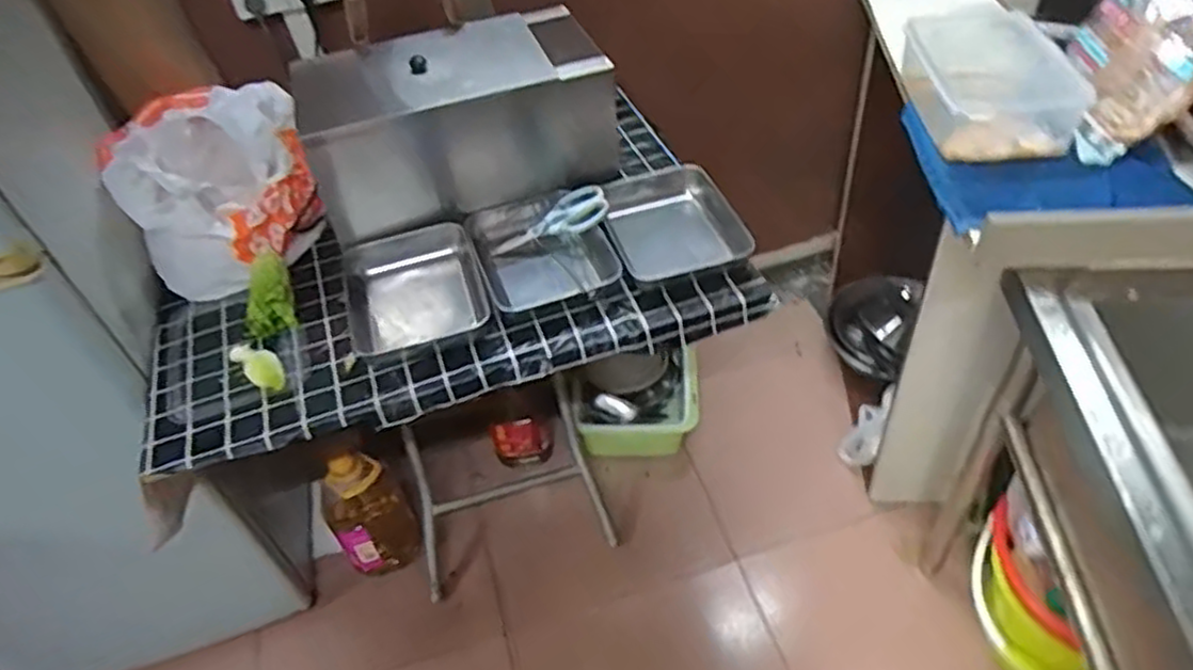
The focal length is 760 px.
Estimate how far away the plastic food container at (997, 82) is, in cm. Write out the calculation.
Edge pixels: (901, 85), (1092, 86)
Actual size across the line of sight ≈ 28.8 cm
Size in the image = √((1092 − 901)² + (86 − 85)²) = 191 px
Distance = focal length × actual size ÷ size in the image = 760 × 28.8 ÷ 191 = 114.6 cm
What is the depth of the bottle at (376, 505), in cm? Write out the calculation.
Edge pixels: (339, 455), (396, 569)
Actual size across the line of sight ≈ 26.2 cm
Size in the image = √((396 − 339)² + (569 − 455)²) = 127 px
Distance = focal length × actual size ÷ size in the image = 760 × 26.2 ÷ 127 = 156.8 cm
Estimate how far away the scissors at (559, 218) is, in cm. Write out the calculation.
Edge pixels: (491, 255), (603, 191)
Actual size across the line of sight ≈ 20.9 cm
Size in the image = √((603 − 491)² + (255 − 191)²) = 129 px
Distance = focal length × actual size ÷ size in the image = 760 × 20.9 ÷ 129 = 123.1 cm
